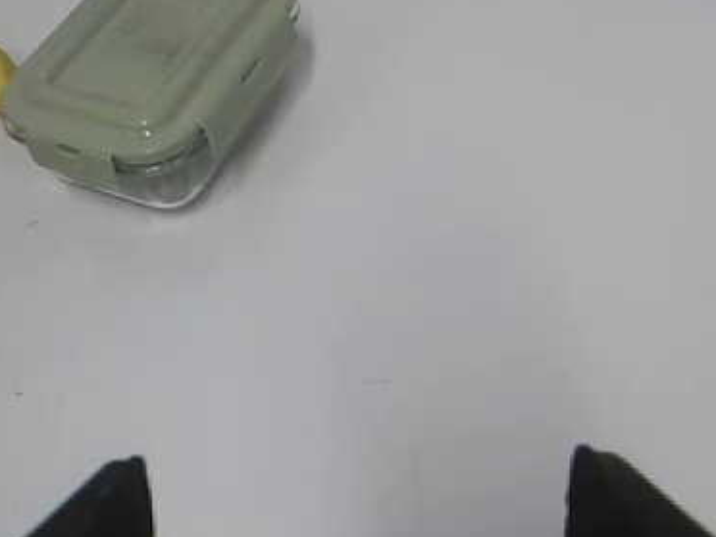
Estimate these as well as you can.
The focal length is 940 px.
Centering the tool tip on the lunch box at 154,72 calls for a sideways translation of 8.5 cm left.
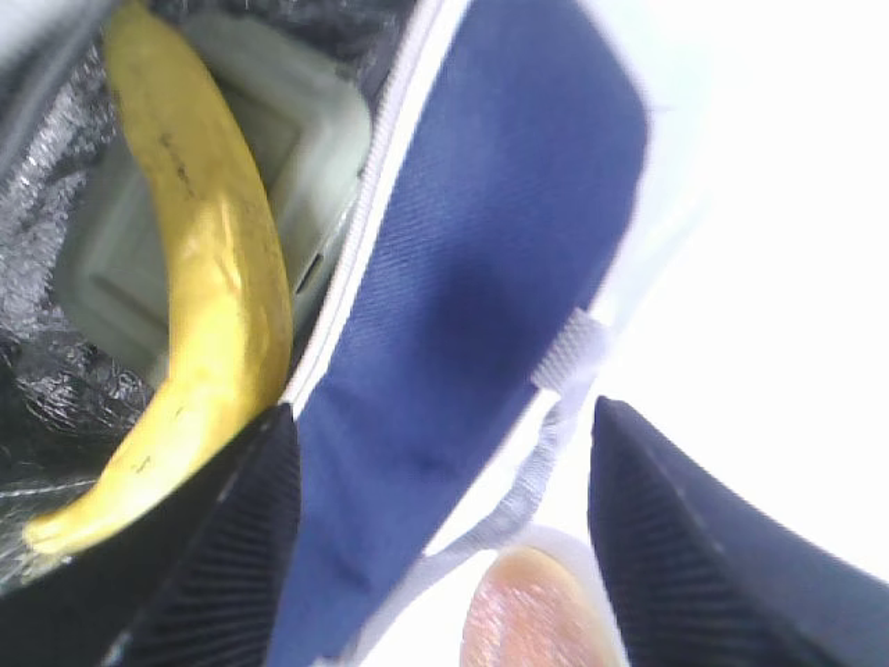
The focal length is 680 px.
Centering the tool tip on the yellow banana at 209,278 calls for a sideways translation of 7.4 cm left.
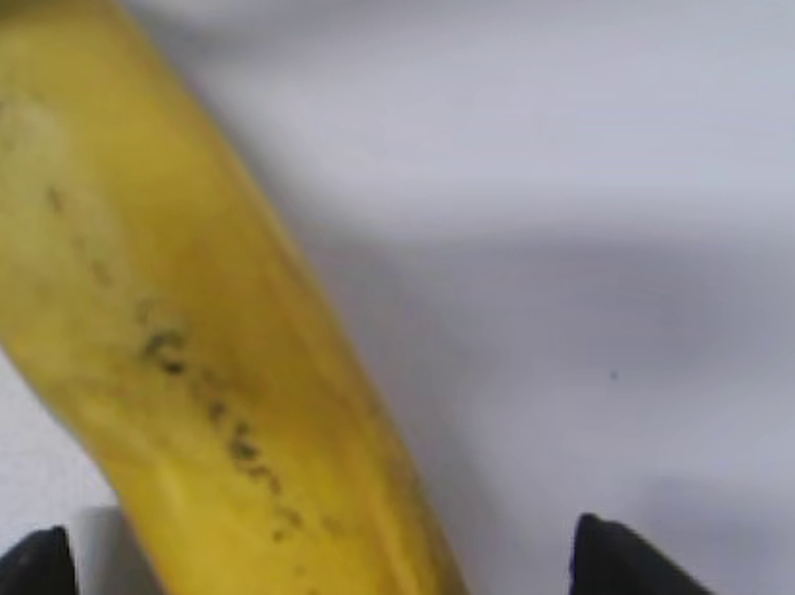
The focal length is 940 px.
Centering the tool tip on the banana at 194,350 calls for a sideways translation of 1.4 cm left.
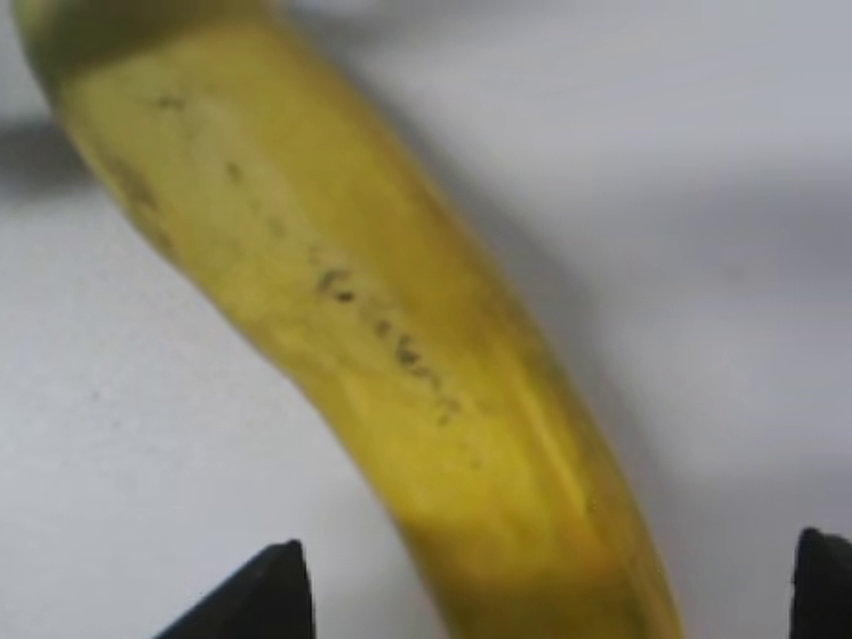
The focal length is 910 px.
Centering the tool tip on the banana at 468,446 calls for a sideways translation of 1.1 cm left.
